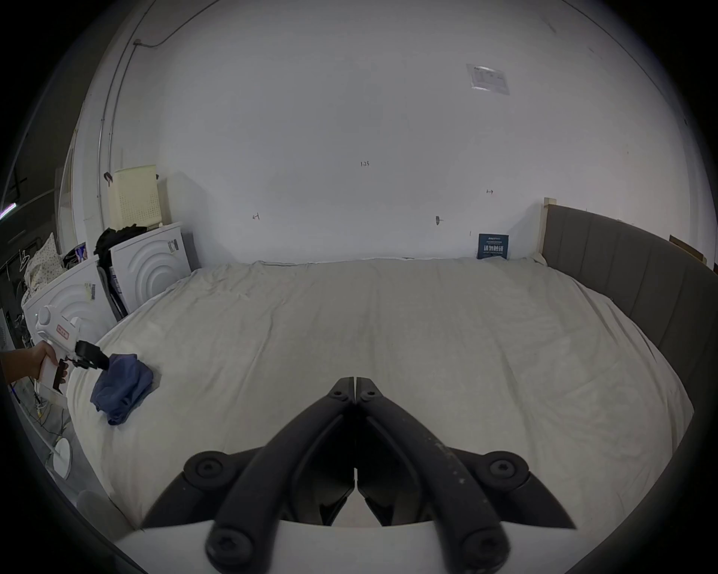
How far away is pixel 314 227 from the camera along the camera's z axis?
106.7 centimetres

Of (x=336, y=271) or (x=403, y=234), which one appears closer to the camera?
(x=336, y=271)

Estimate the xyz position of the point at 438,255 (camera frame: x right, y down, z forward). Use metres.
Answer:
(0.405, -0.162, 1.026)

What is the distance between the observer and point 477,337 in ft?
1.358

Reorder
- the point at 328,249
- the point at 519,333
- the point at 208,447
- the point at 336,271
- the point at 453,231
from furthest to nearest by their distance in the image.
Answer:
the point at 328,249 → the point at 453,231 → the point at 336,271 → the point at 519,333 → the point at 208,447

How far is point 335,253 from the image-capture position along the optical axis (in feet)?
3.632

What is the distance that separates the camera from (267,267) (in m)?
1.001

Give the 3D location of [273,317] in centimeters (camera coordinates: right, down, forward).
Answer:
(-23.9, 8.3, 55.5)

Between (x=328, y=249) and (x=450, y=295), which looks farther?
(x=328, y=249)

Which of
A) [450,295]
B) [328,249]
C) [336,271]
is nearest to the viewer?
[450,295]

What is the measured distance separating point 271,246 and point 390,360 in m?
1.022

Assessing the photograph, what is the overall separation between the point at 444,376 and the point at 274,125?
129.3 cm

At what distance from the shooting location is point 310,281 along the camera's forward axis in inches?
31.12

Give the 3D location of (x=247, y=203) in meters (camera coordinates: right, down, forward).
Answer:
(-0.651, -0.492, 1.063)

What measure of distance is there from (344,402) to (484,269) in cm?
87.4

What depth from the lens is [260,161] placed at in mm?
952

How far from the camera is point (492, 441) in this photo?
20.9 centimetres

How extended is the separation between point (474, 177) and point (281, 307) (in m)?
1.008

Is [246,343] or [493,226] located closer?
[246,343]

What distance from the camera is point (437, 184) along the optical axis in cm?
88.4

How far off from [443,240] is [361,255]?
42.6cm

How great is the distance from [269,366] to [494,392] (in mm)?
422

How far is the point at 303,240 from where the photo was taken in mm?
1106
